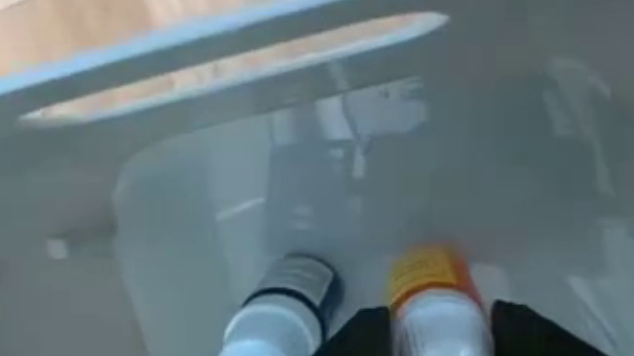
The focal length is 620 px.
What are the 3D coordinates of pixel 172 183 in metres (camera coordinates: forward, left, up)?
(0.142, 0.032, -0.001)

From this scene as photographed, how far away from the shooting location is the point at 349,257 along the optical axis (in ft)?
0.448

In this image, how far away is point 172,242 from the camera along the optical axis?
0.145 m

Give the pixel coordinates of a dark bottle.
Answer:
(277, 336)

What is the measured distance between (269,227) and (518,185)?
5.5 cm

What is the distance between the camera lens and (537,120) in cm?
12.1

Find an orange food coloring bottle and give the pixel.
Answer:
(433, 330)

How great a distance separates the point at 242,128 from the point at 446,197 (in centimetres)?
4.6

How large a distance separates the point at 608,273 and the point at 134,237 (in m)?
0.106

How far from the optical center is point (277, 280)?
0.433 feet

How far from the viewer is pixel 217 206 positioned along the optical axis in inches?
5.56

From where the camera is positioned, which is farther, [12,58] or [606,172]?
[12,58]

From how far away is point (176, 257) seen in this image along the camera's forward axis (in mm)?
146

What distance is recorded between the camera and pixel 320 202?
136 millimetres

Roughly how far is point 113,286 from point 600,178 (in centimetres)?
11.1

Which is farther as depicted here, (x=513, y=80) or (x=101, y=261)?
(x=101, y=261)

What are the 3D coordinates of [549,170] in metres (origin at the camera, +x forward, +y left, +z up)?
(0.123, -0.048, 0.002)

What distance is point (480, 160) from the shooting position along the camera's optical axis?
0.413ft
